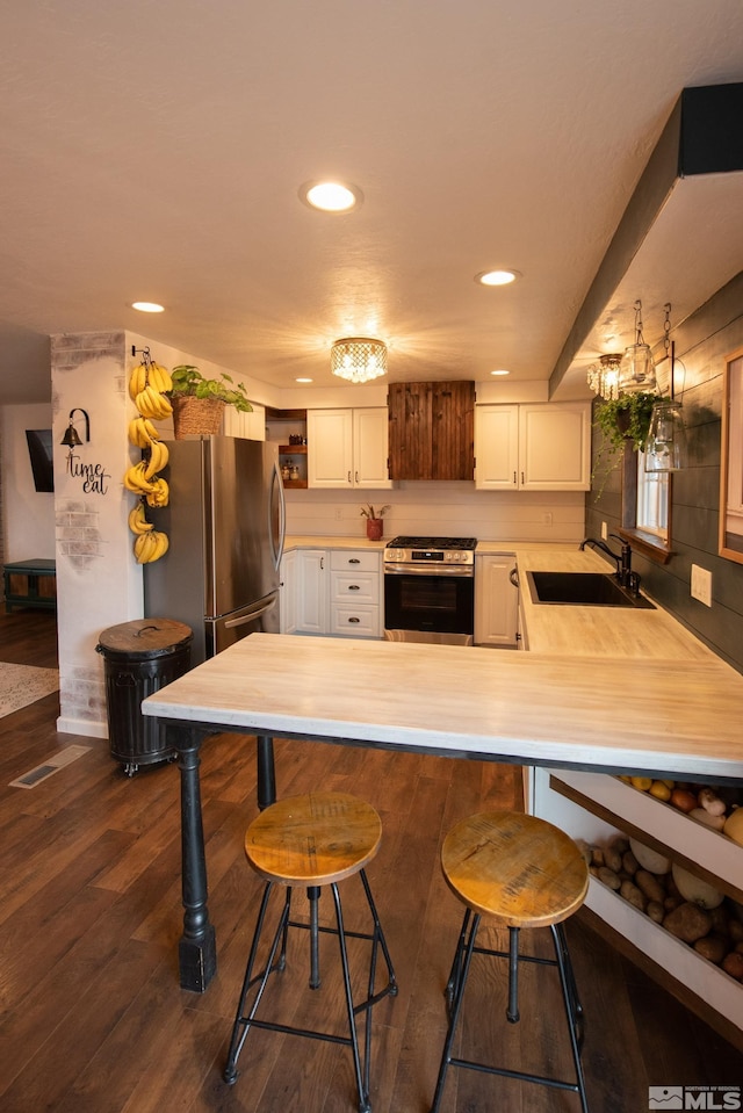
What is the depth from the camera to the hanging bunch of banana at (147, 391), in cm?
293.4
